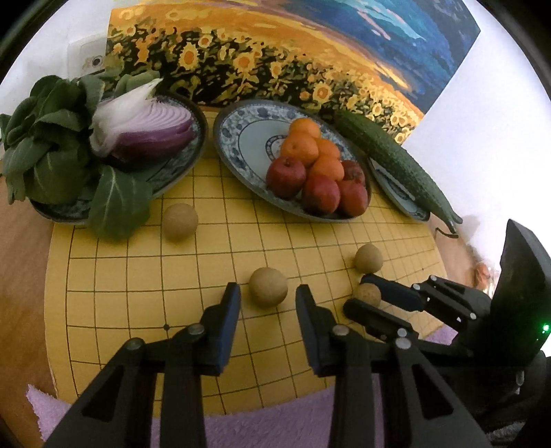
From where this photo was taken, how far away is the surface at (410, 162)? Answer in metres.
Around 0.237 m.
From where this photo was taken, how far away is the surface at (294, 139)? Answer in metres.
Around 0.174 m.
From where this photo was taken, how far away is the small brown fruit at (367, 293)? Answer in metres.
Around 0.141 m.
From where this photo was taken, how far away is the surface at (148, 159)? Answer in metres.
Around 0.114 m.
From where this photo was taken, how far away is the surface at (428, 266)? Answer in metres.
Around 0.228 m.
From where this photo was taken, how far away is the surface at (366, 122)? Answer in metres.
Around 0.231 m.
